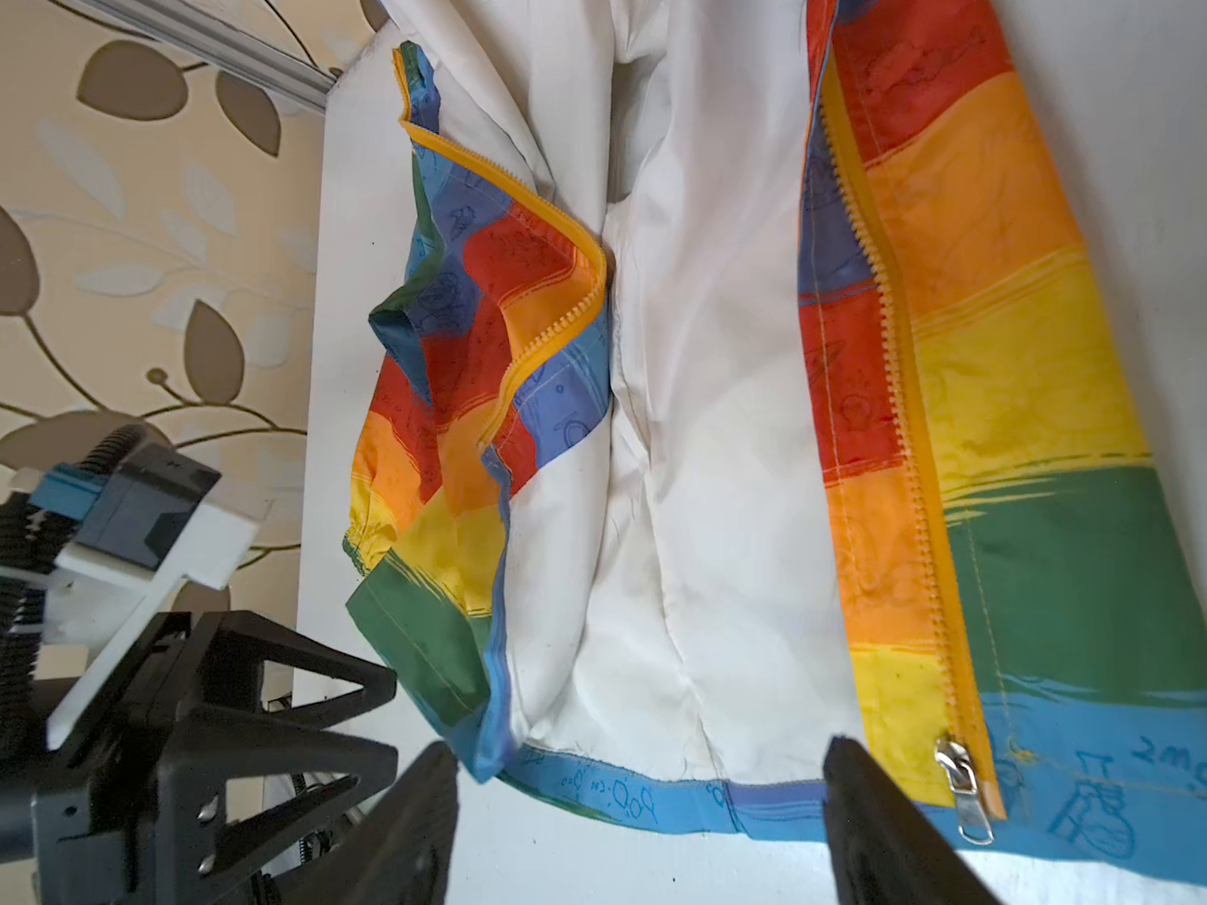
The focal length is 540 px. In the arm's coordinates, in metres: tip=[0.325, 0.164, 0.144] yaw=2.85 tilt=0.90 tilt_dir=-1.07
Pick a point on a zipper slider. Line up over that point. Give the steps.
Zipper slider: at (962, 789)
Going straight down, the gripper lands at: (876, 650)
Error right in the image ≈ 0.022 m
Error up in the image ≈ -0.038 m
Image right, in the arm's axes = (cos(yaw), sin(yaw)) = (cos(2.85), sin(2.85)) = (-0.958, 0.287)
Image up, in the arm's axes = (-sin(yaw), cos(yaw)) = (-0.287, -0.958)
Move = error right · image right + error up · image up = 0.022 · (-0.958, 0.287) + (-0.038) · (-0.287, -0.958) = (-0.010, 0.043) m
Goal = tip + move = (0.325, 0.164) + (-0.010, 0.043) = (0.315, 0.207) m
Length of the move = √((-0.010)² + 0.043²) = 0.044 m
Lined up before moving (within 0.02 m)? 0.044 ≥ 0.02, so no
